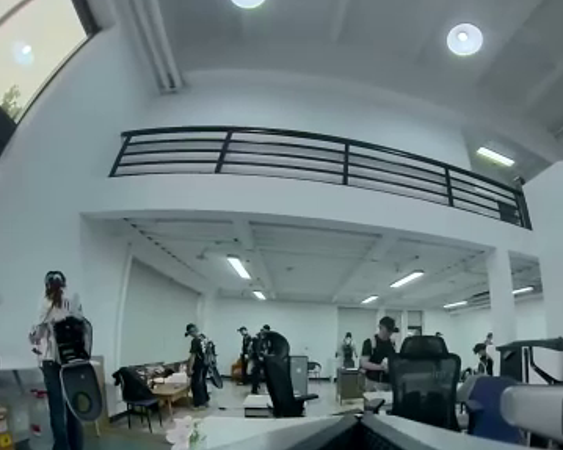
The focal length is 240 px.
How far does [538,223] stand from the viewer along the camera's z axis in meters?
2.29

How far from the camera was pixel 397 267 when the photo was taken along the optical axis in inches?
156.52

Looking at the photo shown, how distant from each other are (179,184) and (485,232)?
12.034 ft

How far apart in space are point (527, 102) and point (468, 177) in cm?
250.3

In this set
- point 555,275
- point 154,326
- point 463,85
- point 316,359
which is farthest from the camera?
point 316,359

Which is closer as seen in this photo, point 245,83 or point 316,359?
point 245,83

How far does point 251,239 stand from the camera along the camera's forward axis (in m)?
3.41

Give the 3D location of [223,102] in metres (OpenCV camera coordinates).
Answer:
(-0.898, -1.817, 3.632)

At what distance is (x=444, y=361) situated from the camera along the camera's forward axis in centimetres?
110.1

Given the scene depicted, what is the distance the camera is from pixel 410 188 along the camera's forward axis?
279.9 cm

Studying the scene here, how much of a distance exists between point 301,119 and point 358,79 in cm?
115.5

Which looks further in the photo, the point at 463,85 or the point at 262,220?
the point at 463,85

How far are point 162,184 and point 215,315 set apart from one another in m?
3.84

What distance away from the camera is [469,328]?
12.935 ft

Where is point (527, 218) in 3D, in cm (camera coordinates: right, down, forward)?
(379.6, -40.1, 256.9)

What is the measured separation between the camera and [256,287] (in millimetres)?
5641

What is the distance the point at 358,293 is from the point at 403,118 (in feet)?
12.72

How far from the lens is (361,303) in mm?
5233

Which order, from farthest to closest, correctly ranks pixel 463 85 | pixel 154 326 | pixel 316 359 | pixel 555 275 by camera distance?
pixel 316 359 → pixel 154 326 → pixel 463 85 → pixel 555 275

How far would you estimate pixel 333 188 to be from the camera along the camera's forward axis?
2.58m

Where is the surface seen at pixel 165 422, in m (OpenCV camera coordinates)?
(-1.864, 2.590, 2.615)

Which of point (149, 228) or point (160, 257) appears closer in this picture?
point (149, 228)

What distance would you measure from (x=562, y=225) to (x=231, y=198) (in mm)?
4292
